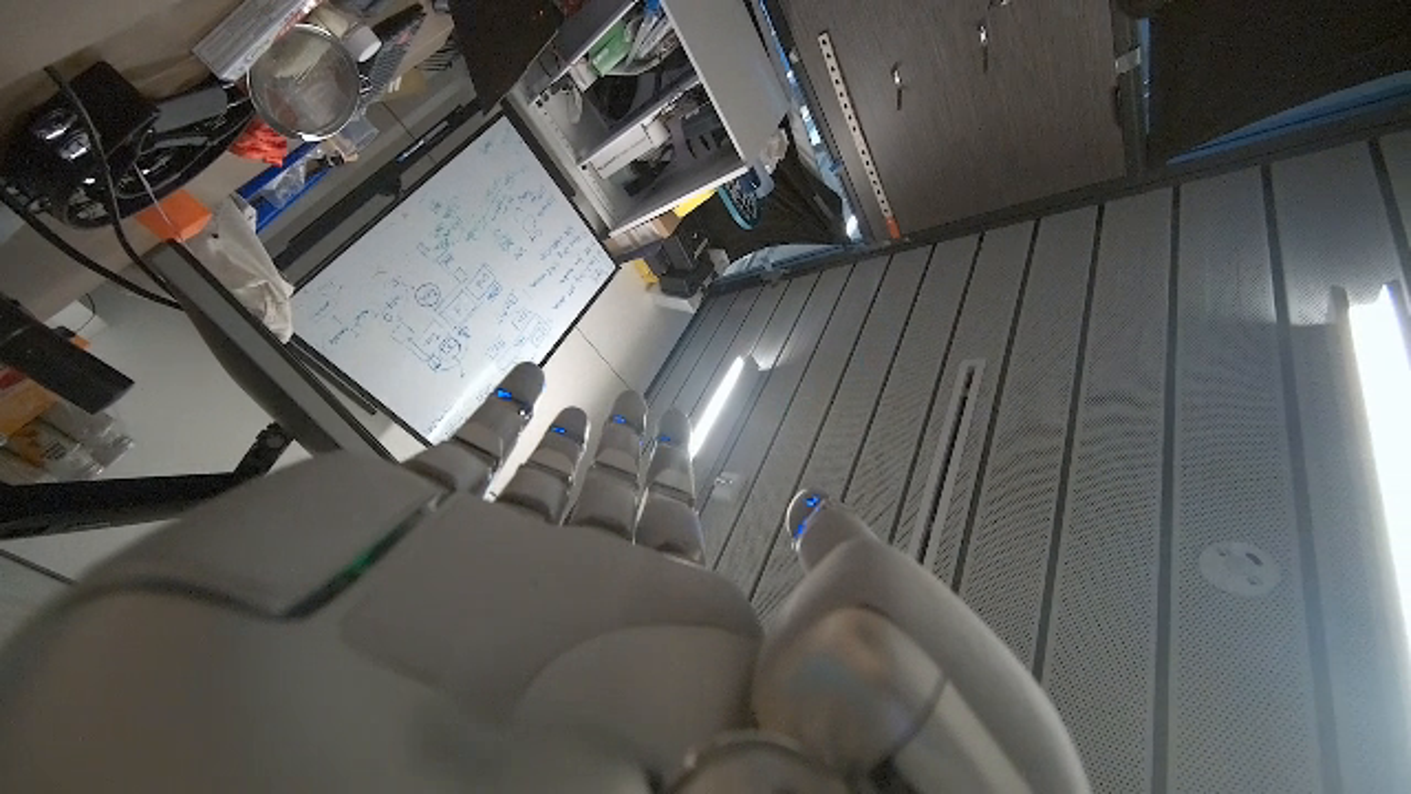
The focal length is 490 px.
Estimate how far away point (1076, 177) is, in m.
1.782
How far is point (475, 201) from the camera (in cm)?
188.2
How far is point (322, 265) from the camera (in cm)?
158.0
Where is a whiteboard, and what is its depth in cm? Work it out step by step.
Position in the image: (453, 256)
Edges: (356, 380), (566, 199)
Span in the image = √((566 - 356)² + (380 - 199)²) = 277 px
Actual span ≈ 105.8 cm
Depth = focal length × actual span / span in the image = 490 × 105.8 / 277 = 187.2 cm
